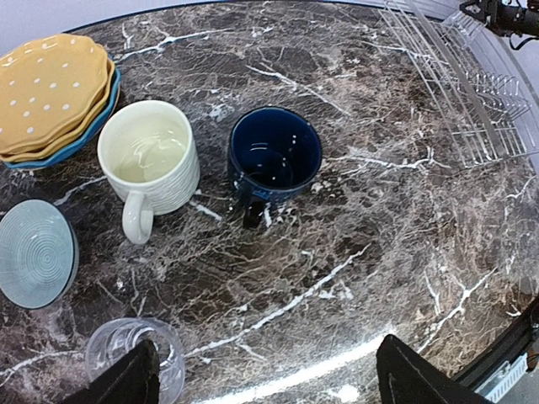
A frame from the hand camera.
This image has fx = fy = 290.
In the frame, the navy mug at (274, 147) relative to the bowl at (38, 239) is on the right.
The correct sideways move for the gripper to line up with the blue plate at (68, 151) is to the left.
Looking at the image, the bowl at (38, 239) is positioned relative to the blue plate at (68, 151) in this vertical direction: down.
